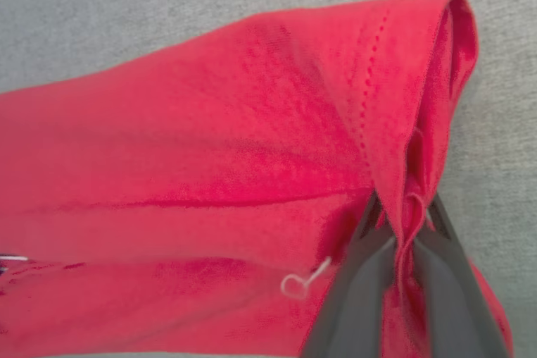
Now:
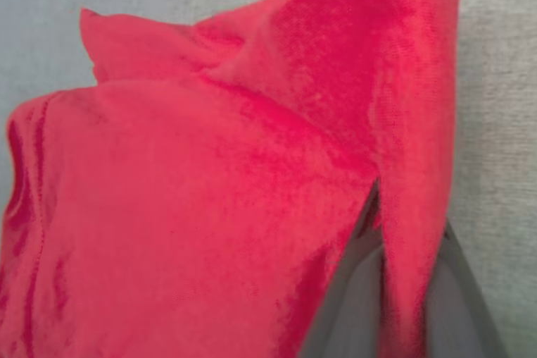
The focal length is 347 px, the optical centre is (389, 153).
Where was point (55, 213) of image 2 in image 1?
out of view
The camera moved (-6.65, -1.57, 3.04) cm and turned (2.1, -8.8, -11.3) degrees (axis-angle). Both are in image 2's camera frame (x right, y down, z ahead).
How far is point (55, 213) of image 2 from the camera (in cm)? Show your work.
Match in image 1: out of view, so can't triangulate
Estimated depth ≈ 19.5 cm
